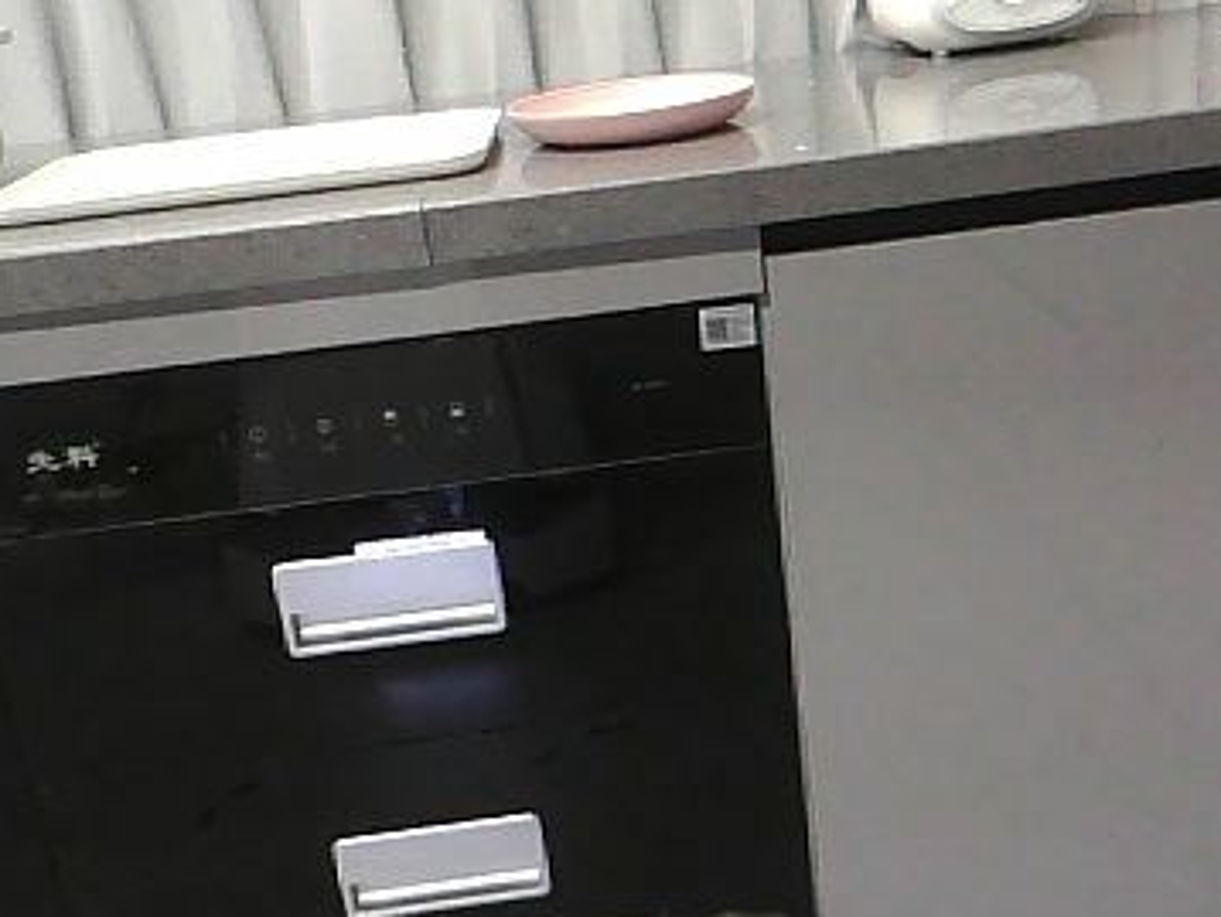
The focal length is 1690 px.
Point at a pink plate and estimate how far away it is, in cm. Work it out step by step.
Position in the image: (656, 103)
Edges: (521, 124), (747, 96)
Span in pixels = sqrt((747 - 521)^2 + (124 - 96)^2) = 228 px
True span: about 17.4 cm
Depth = focal length * true span / span in pixels = 1690 * 17.4 / 228 = 129.0 cm
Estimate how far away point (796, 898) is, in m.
1.405
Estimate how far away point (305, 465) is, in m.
1.215
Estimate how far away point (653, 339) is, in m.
1.196
